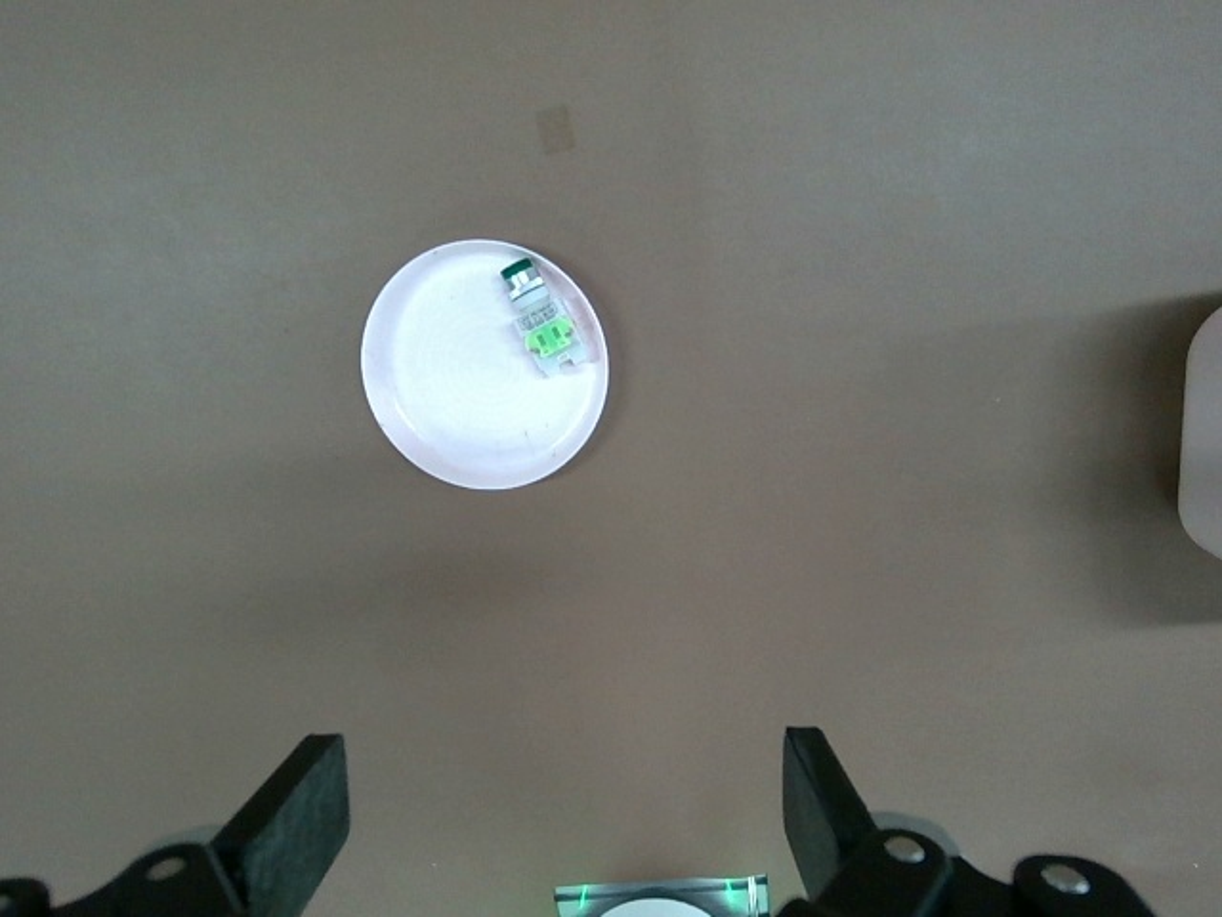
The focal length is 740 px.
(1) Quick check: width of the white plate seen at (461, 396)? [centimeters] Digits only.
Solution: 18.4
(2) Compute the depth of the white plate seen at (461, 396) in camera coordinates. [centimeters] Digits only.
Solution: 57.0
